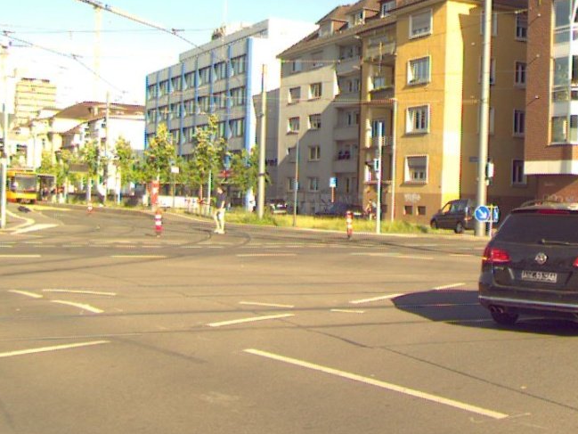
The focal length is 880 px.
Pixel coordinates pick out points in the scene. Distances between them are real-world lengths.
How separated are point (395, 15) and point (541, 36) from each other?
49.5 ft

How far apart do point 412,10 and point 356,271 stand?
48170mm

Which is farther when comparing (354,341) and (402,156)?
(402,156)

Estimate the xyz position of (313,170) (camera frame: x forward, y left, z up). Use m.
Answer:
(79.18, -2.35, 4.07)

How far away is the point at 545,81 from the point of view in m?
50.4

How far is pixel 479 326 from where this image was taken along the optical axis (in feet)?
32.0

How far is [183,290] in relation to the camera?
41.2 feet

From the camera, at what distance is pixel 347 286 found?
14.0m

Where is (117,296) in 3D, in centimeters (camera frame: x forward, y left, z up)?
(1155, 224, -99)

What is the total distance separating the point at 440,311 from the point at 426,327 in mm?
1544

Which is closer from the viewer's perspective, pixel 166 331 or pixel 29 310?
pixel 166 331

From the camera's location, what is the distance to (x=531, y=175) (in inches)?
2451

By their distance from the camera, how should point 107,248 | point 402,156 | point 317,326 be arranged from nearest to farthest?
1. point 317,326
2. point 107,248
3. point 402,156

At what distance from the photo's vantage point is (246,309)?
10.8m

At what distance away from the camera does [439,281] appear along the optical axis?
49.6ft

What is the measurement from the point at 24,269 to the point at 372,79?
59125 millimetres

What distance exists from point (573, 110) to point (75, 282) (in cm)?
4141

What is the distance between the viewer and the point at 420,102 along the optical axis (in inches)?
2391

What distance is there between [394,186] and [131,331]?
55195 millimetres

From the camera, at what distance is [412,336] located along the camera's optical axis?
349 inches

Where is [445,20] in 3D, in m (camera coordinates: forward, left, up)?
(58.40, -10.57, 12.65)

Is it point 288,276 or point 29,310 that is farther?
point 288,276

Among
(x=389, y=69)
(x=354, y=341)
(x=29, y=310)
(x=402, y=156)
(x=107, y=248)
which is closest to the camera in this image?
(x=354, y=341)
